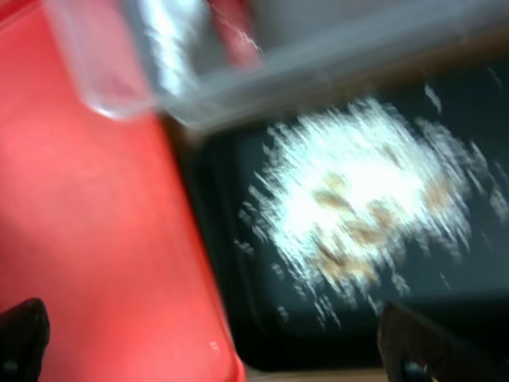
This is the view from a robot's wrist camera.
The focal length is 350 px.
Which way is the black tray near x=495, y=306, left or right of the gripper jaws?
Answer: right
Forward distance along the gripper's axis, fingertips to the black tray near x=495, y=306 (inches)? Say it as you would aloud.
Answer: four inches
